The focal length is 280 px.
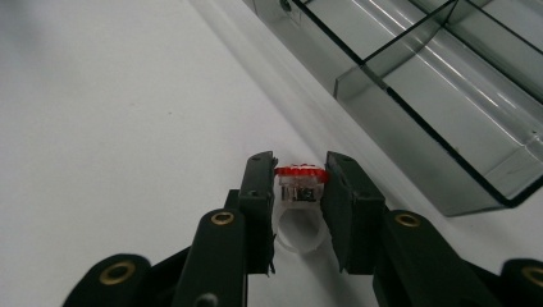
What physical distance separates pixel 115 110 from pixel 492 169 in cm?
17.5

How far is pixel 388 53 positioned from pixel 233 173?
82 millimetres

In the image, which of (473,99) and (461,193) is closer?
(461,193)

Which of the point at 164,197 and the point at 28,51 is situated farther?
the point at 28,51

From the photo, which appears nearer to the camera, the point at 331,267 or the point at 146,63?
the point at 331,267

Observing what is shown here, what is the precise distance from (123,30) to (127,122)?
62 mm

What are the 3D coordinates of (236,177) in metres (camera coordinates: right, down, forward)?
(-0.015, 0.011, 0.124)

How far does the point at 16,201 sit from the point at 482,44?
0.735ft

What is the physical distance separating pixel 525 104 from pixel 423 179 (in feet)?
0.18

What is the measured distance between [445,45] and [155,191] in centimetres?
14.6

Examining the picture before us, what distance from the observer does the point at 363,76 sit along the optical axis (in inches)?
3.34

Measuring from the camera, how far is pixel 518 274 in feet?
0.18

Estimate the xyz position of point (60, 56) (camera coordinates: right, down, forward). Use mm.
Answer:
(-124, -57, 163)

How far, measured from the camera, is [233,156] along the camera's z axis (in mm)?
127

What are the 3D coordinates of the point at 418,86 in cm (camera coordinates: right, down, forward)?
(6.6, -3.0, 12.5)

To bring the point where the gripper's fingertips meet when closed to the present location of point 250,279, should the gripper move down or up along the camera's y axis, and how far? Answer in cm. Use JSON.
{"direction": "down", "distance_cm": 4.3}

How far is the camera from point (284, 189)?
0.09m

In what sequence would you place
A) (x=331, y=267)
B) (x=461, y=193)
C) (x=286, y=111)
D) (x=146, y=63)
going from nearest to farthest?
(x=461, y=193), (x=331, y=267), (x=286, y=111), (x=146, y=63)

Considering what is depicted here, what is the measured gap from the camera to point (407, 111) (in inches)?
3.01

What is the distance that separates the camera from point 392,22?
5.36 inches

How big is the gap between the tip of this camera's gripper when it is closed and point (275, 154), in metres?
0.01

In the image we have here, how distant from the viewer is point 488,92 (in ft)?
0.38

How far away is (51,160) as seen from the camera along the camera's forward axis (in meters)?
0.14

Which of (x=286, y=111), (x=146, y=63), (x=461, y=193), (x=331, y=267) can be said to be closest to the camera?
(x=461, y=193)

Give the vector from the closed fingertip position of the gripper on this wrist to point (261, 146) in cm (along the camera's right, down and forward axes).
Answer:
(-1.3, -1.0, 1.4)

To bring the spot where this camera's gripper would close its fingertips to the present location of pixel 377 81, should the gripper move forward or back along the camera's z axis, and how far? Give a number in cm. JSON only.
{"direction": "back", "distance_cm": 3.2}

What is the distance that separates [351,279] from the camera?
4.10 inches
